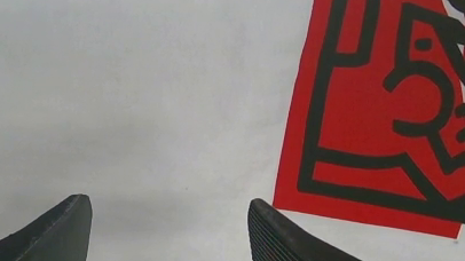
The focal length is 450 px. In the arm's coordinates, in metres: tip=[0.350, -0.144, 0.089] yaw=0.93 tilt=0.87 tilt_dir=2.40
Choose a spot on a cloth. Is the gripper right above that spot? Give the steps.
Cloth: pixel (47, 38)
Going straight down, the gripper lands at: (150, 188)
Error right in the image ≈ -0.049 m
Error up in the image ≈ 0.071 m
Image right, in the arm's axes = (cos(yaw), sin(yaw)) = (cos(0.93), sin(0.93)) = (0.598, 0.802)
Image up, in the arm's axes = (-sin(yaw), cos(yaw)) = (-0.802, 0.598)
Move = error right × image right + error up × image up = -0.049 × (0.598, 0.802) + 0.071 × (-0.802, 0.598) = (-0.086, 0.003) m
Goal = tip + move = (0.350, -0.144) + (-0.086, 0.003) = (0.264, -0.141) m
Distance to move = √((-0.086)² + 0.003²) = 0.086 m
Lined up (within 0.02 m)? 0.086 ≥ 0.02, so no
